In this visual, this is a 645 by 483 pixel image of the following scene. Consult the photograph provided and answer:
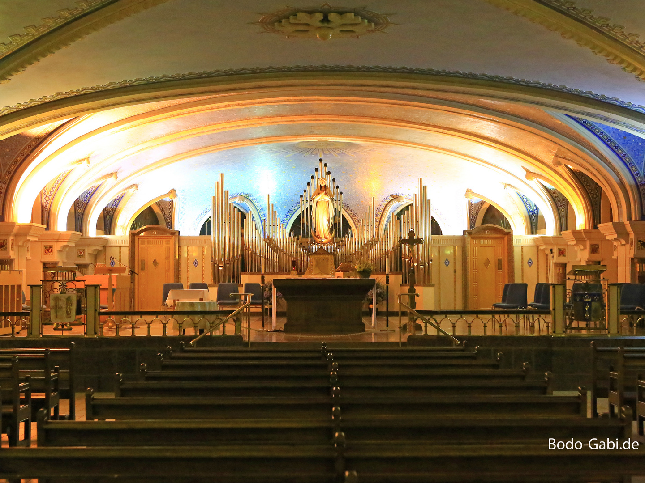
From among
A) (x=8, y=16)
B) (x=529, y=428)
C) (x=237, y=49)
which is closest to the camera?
(x=529, y=428)

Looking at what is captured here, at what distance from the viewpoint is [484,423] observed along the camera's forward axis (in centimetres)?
336

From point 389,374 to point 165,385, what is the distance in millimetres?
1498

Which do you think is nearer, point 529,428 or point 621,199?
point 529,428

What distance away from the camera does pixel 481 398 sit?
3.86 meters

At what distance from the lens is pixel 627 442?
307 centimetres

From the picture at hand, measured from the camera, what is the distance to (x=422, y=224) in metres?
14.5

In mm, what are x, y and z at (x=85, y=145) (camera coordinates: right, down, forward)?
(-4178, -1704, 12245)

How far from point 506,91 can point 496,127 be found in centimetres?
339

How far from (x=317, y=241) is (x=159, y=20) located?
7.29 meters

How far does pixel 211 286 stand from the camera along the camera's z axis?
568 inches

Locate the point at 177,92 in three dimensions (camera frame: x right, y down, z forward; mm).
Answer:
(-1907, -1954, 9099)

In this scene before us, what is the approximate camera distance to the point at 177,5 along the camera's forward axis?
6.66 metres

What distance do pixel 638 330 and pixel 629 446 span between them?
25.3ft

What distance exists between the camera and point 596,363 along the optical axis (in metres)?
6.59

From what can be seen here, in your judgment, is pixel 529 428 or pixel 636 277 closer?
pixel 529 428

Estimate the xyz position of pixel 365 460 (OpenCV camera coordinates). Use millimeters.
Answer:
(170, 870, 2752)

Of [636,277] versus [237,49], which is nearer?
[237,49]

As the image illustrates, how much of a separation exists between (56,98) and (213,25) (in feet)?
9.29

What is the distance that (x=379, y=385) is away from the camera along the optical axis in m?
4.29

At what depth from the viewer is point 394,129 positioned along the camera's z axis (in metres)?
13.7

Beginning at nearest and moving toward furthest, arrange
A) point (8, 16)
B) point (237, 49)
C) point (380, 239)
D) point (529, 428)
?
point (529, 428), point (8, 16), point (237, 49), point (380, 239)

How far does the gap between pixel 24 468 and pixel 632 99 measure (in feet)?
26.8
